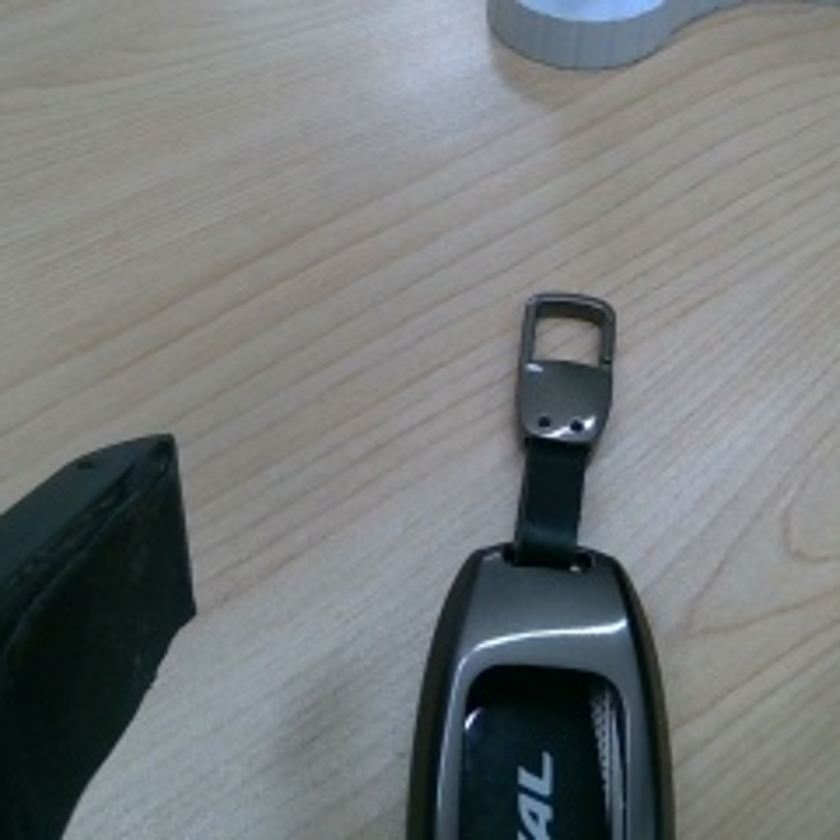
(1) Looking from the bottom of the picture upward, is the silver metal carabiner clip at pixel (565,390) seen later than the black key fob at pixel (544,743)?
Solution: yes
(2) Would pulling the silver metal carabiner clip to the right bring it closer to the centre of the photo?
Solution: no
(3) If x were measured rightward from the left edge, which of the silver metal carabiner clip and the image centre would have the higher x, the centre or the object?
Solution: the object
